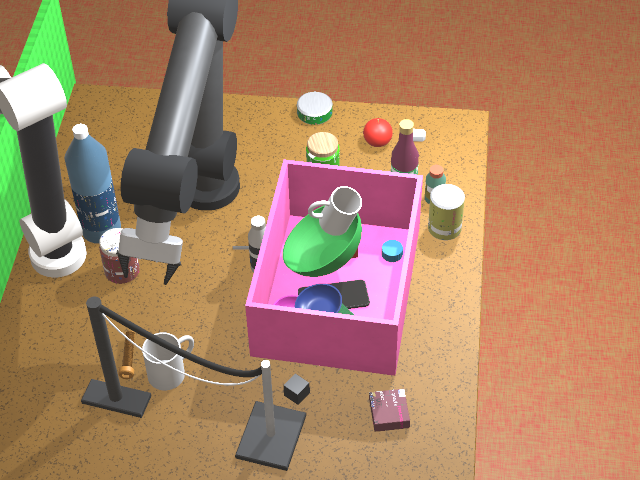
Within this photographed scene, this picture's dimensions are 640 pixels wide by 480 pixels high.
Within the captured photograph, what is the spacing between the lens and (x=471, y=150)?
3062 millimetres

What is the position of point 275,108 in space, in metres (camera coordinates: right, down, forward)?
(-0.107, -0.316, 3.163)

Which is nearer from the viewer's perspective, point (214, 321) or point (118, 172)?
point (214, 321)

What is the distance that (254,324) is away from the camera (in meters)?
2.603

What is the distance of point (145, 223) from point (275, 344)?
0.361m

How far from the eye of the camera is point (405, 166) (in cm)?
284.9

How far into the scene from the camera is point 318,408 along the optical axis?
8.551ft

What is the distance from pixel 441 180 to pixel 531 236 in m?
1.000

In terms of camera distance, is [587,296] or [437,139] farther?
[587,296]

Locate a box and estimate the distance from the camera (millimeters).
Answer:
[389,410], 2568 millimeters

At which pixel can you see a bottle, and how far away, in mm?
[91,185], 2752 mm

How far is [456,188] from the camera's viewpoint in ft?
9.304

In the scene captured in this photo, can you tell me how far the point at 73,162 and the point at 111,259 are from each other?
21.7cm

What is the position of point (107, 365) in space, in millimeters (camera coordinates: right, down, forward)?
(-406, 240, 2511)

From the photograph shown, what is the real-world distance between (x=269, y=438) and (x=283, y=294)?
364 millimetres

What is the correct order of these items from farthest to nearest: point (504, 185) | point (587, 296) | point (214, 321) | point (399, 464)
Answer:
1. point (504, 185)
2. point (587, 296)
3. point (214, 321)
4. point (399, 464)

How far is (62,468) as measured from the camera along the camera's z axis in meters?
2.526

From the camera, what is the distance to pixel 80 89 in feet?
10.550

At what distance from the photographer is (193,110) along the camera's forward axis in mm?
2573
